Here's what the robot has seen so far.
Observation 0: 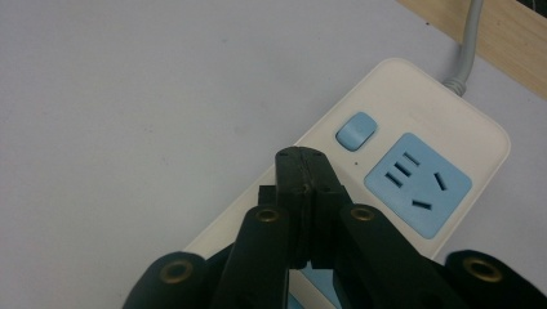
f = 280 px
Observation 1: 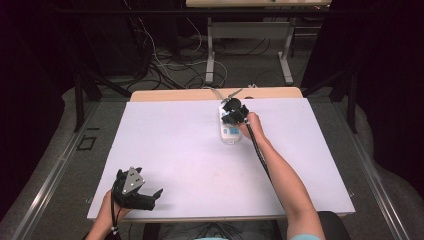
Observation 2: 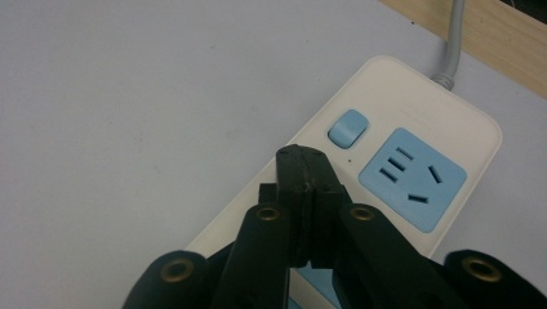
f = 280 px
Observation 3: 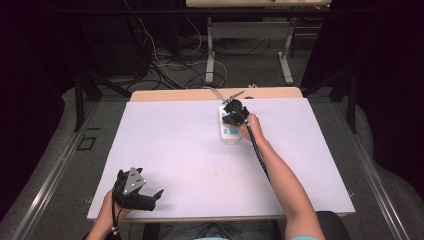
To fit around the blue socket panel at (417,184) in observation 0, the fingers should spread 34 millimetres.
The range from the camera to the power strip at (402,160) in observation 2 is 115 millimetres.
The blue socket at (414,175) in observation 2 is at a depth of 113 millimetres.
